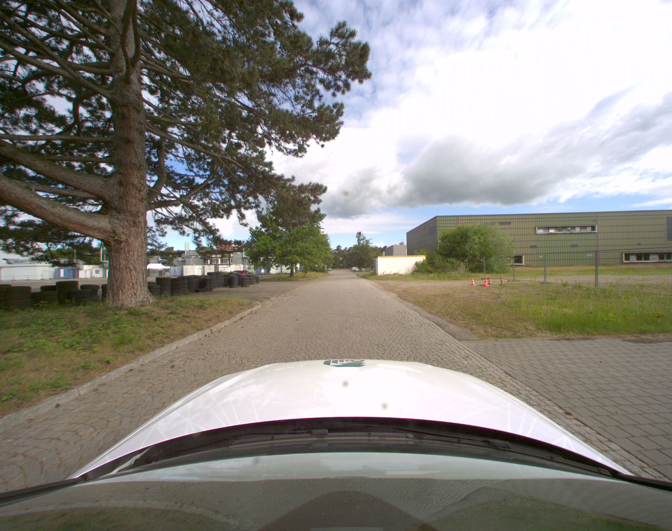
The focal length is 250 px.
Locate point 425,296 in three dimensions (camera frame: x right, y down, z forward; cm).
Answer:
(413, 156, 1224)

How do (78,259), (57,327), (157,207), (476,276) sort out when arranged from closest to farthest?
(57,327)
(157,207)
(78,259)
(476,276)

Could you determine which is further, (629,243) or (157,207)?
(629,243)

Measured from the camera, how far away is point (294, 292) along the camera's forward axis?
1618cm

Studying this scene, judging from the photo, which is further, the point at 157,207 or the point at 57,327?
the point at 157,207

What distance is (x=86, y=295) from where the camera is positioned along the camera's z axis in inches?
427

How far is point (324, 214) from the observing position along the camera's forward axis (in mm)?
31502

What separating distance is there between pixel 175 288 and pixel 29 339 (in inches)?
434

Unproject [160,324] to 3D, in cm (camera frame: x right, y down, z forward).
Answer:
(-442, 146, 616)

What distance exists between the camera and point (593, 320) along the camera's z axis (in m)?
5.55

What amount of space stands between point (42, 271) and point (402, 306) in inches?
3907

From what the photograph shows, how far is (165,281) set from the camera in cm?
1461

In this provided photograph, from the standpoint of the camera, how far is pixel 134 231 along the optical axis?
24.5 feet

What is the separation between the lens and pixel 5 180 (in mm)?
4894

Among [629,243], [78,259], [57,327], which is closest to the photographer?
[57,327]

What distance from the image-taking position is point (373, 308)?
9099mm

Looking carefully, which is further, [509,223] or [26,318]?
[509,223]

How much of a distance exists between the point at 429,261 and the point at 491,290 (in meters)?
19.5

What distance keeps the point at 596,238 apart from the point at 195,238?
63143 millimetres

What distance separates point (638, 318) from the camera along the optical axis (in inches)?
227

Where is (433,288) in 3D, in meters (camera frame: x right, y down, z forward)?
(5.85, 1.54, 15.94)

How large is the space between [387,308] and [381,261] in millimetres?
23622

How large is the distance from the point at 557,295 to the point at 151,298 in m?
15.0
